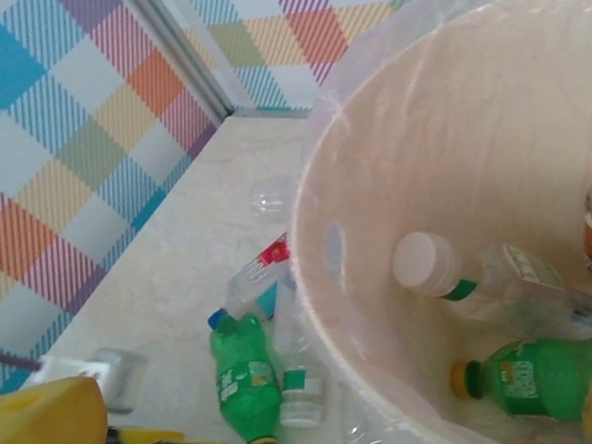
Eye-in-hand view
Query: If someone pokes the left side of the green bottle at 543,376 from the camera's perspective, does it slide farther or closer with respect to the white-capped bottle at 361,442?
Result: farther
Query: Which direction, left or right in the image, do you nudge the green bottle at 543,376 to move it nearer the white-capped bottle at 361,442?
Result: left
